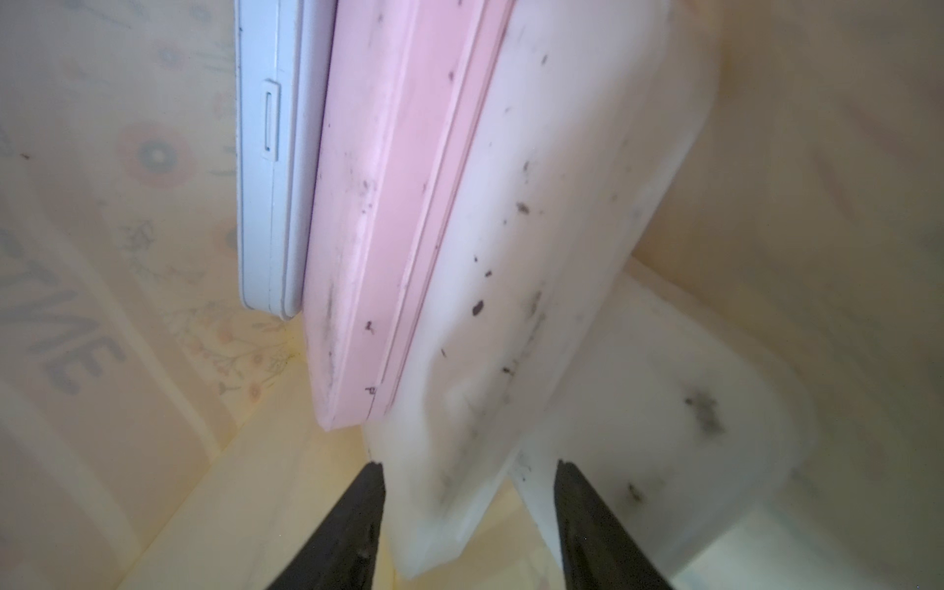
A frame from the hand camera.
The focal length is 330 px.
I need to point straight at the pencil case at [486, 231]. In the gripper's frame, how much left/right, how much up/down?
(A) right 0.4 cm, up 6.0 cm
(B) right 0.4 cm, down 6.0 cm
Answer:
(A)
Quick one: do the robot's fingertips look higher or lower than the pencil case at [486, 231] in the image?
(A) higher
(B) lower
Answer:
(B)
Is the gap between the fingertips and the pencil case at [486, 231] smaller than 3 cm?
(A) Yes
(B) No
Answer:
(B)
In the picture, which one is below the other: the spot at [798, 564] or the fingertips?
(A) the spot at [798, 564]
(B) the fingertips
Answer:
(A)
